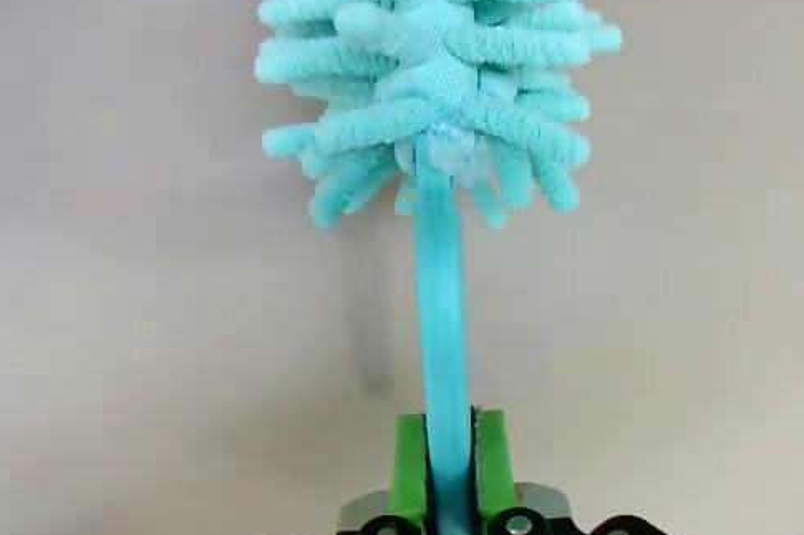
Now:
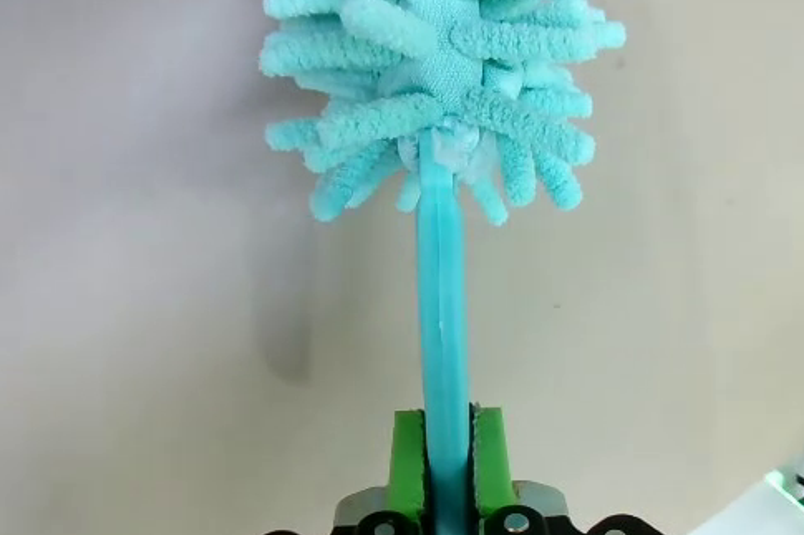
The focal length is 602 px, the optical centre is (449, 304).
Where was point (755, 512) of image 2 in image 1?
out of view
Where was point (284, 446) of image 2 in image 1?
[651, 272]
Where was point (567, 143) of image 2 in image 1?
moved
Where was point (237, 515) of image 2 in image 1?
[575, 323]
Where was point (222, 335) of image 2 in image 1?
[655, 150]
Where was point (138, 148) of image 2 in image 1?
out of view
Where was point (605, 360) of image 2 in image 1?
out of view
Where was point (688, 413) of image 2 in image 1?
out of view
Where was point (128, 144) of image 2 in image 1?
out of view
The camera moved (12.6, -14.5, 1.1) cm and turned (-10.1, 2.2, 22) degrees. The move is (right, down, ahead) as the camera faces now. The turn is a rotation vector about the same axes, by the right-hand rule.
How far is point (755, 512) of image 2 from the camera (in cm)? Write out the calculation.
In image 1: out of view, so can't triangulate
Depth by eye: about 43.9 cm
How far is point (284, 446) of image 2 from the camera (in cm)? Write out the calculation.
In image 1: (651, 272)
Lens distortion: small
With the camera's turn undone = (651, 272) rotated by (10.1, -2.2, -22) degrees = (585, 95)
Shift in y = 95 - 446 = -351 px
Pixels from centre = 95 - 304 = -209 px
Depth = (focal length * move down - pixels from centre * move ahead) / shift = (602 * (-14.5) - (-209) * 1.1) / (-351) = (-8729 - (-229.9)) / (-351) = -8499.1 / (-351) = 24.2 cm
